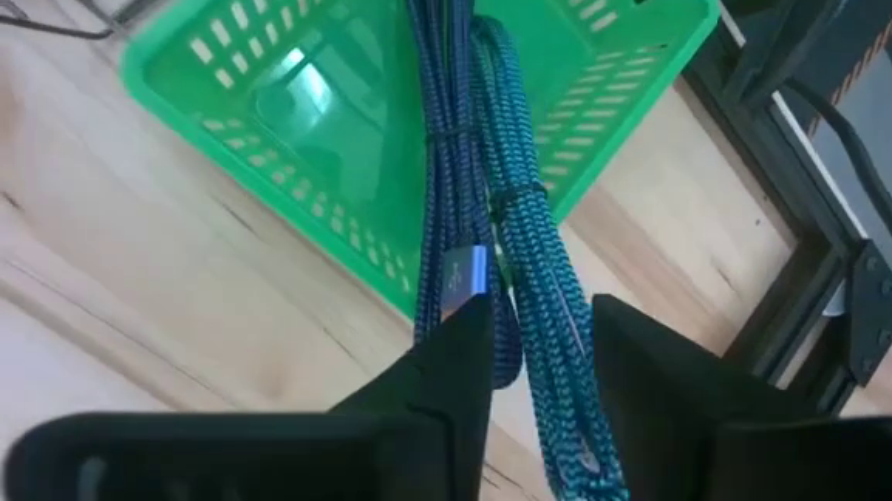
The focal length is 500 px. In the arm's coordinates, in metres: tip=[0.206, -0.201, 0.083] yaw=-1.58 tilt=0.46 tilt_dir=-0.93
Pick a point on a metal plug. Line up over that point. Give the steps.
Metal plug: pixel (463, 272)
Where the gripper would land: (521, 300)
Gap right in the picture: about -0.010 m
Gap up in the picture: about 0.005 m
Picture right, in the arm's axes = (cos(yaw), sin(yaw)) = (cos(-1.58), sin(-1.58)) = (-0.009, -1.000)
Picture up, in the arm's axes = (-sin(yaw), cos(yaw)) = (1.000, -0.009)
Move = gap right * picture right + gap up * picture up = -0.010 * (-0.009, -1.000) + 0.005 * (1.000, -0.009) = (0.005, 0.010) m
New position = tip + move = (0.206, -0.201) + (0.005, 0.010) = (0.211, -0.191) m
Length of the move = sqrt(0.005^2 + 0.010^2) = 0.011 m
Lined up before the move (within 0.02 m)? 0.011 < 0.02, so yes
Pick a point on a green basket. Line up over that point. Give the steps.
Green basket: pixel (309, 115)
Where the gripper would land: (521, 300)
Gap right in the picture: about -0.044 m
Gap up in the picture: about 0.053 m
Picture right, in the arm's axes = (cos(yaw), sin(yaw)) = (cos(-1.58), sin(-1.58)) = (-0.009, -1.000)
Picture up, in the arm's axes = (-sin(yaw), cos(yaw)) = (1.000, -0.009)
Move = gap right * picture right + gap up * picture up = -0.044 * (-0.009, -1.000) + 0.053 * (1.000, -0.009) = (0.053, 0.044) m
New position = tip + move = (0.206, -0.201) + (0.053, 0.044) = (0.259, -0.157) m
Length of the move = sqrt(0.053^2 + 0.044^2) = 0.069 m
Lined up before the move (within 0.02 m)? 0.069 >= 0.02, so no
